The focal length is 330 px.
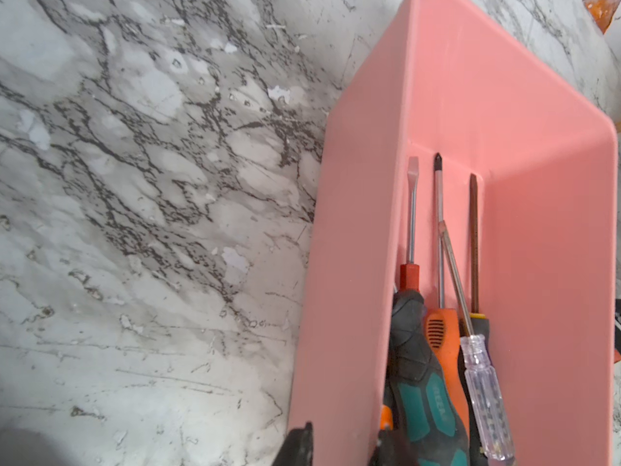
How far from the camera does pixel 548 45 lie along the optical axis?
306 millimetres

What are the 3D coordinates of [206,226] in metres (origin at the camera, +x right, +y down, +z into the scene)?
(-0.048, -0.002, 0.161)

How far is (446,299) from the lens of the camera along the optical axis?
212 millimetres

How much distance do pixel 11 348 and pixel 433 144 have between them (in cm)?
22.6

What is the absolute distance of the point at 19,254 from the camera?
5.24 inches

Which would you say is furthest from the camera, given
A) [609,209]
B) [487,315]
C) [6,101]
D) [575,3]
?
[575,3]

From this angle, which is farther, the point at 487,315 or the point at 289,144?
the point at 487,315

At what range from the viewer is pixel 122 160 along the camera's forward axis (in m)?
0.150

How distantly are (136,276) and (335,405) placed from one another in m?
0.098

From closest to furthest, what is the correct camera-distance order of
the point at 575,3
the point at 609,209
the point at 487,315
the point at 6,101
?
the point at 6,101, the point at 609,209, the point at 487,315, the point at 575,3

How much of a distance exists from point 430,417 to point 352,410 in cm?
6.4

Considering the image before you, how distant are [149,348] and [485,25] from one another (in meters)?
0.191

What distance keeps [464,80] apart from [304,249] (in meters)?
0.115

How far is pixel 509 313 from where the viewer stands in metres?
0.195

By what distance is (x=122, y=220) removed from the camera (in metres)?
0.147

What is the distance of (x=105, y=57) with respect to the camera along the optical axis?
0.152 metres

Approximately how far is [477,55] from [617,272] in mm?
349

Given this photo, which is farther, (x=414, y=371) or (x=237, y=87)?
(x=237, y=87)

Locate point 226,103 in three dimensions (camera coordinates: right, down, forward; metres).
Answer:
(-0.040, -0.058, 0.171)

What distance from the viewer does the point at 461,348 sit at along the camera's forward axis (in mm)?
179

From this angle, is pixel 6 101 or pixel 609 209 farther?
pixel 609 209

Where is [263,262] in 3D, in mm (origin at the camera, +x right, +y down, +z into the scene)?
(-23, 15, 170)

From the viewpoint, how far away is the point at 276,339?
0.168 m
